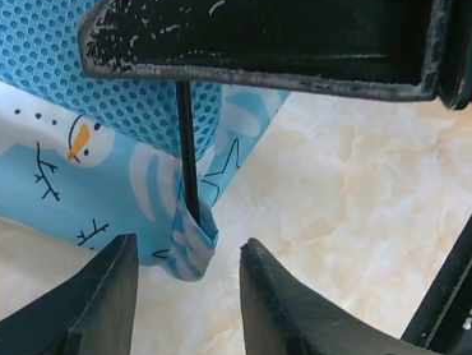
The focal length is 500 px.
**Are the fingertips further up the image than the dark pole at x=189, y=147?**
No.

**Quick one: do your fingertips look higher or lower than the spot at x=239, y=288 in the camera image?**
Higher.

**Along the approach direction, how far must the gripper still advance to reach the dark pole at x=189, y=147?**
Approx. 1.8 centimeters.

